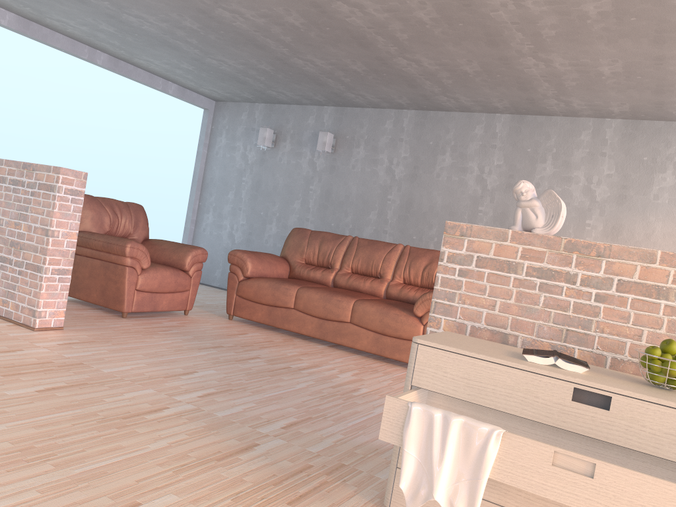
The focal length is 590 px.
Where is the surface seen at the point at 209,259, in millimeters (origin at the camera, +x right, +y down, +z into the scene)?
(-1715, 84, 7822)

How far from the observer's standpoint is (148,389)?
2927 mm

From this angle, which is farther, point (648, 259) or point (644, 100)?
point (644, 100)

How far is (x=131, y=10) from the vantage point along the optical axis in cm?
482

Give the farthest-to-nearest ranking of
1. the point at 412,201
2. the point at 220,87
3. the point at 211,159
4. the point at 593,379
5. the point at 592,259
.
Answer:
the point at 211,159, the point at 220,87, the point at 412,201, the point at 592,259, the point at 593,379

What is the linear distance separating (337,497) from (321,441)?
0.55 metres

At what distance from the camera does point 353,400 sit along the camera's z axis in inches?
133

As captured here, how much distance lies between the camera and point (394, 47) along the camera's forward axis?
461cm

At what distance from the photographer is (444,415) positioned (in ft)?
5.64

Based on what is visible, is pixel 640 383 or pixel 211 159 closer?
pixel 640 383

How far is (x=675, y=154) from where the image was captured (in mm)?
5269

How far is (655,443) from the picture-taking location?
5.40ft

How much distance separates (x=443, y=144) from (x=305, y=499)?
4936 mm

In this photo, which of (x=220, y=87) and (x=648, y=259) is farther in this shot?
(x=220, y=87)

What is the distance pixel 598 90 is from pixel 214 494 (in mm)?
4392

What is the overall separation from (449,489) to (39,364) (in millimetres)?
2298

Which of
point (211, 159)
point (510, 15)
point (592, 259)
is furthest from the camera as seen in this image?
point (211, 159)

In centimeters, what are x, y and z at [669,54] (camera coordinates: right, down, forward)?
(218, -131, 385)

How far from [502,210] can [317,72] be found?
7.60 feet

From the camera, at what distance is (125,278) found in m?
4.57

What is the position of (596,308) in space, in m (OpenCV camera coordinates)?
(0.95, 0.20, 2.16)

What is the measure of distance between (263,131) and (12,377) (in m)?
5.05

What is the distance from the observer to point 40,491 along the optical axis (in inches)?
69.5
